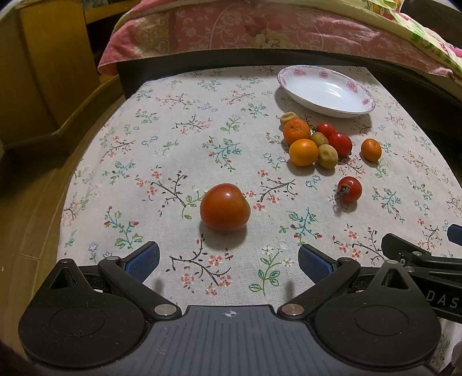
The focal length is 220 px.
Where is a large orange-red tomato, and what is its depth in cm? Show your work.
Pixel: (224, 207)
Opposite edges: (210, 188), (236, 230)
Size in pixels = √((236 − 210)² + (230 − 188)²) = 49 px
True size ≈ 4.1 cm
Depth = focal length × true size ÷ size in pixels = 220 × 4.1 ÷ 49 = 18.4 cm
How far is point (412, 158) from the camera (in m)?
0.26
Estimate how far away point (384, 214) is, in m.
0.20
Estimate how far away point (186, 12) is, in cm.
32.7
